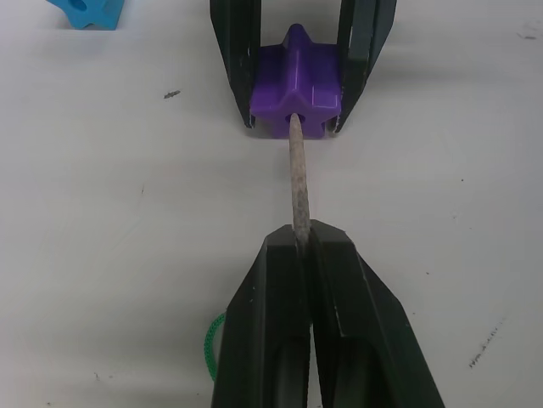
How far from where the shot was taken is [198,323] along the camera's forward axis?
113mm

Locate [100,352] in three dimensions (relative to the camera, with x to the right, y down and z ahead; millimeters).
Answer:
(-58, 51, 113)

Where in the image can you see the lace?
(297,170)

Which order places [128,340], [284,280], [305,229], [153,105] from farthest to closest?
[153,105], [128,340], [305,229], [284,280]

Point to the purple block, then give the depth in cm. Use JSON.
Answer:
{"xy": [296, 81], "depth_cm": 11.1}

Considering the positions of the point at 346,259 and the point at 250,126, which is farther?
the point at 250,126

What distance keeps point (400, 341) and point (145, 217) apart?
0.101 meters

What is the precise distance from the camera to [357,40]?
11.0cm

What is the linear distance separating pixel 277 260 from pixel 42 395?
10.0 centimetres

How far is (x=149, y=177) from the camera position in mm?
134

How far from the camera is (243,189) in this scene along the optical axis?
12.8cm

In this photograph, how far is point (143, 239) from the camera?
0.125 m

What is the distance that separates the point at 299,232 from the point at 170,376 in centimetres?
6.6

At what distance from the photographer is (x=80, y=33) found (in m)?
0.169

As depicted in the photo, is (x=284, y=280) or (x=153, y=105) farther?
(x=153, y=105)

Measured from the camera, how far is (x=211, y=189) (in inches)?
5.10

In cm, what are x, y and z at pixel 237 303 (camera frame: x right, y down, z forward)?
(-0.7, 2.0, 6.7)

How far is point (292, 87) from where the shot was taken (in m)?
0.110

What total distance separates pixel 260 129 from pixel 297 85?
3.1 centimetres
